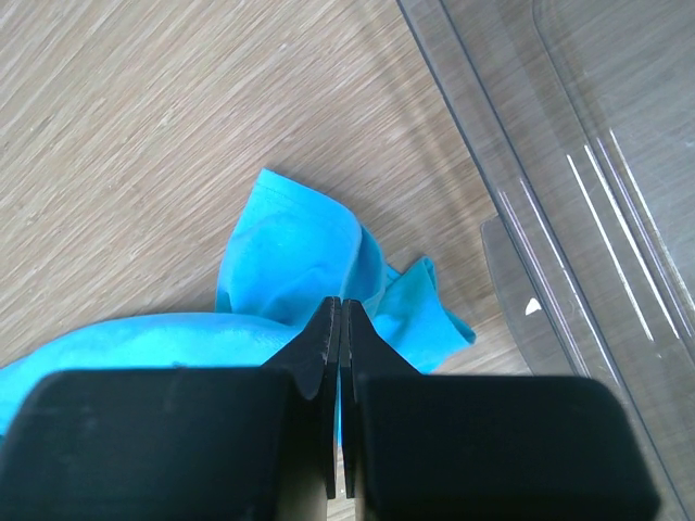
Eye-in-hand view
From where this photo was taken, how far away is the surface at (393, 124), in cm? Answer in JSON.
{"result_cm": 25.3}
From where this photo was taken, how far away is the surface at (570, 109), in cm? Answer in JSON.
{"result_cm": 22.3}
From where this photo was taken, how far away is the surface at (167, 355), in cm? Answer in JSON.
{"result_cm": 28.9}
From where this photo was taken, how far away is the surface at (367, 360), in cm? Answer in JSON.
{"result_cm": 8.9}
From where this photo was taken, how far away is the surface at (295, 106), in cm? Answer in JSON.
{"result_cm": 27.0}
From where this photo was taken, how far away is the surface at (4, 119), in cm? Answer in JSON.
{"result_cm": 34.7}
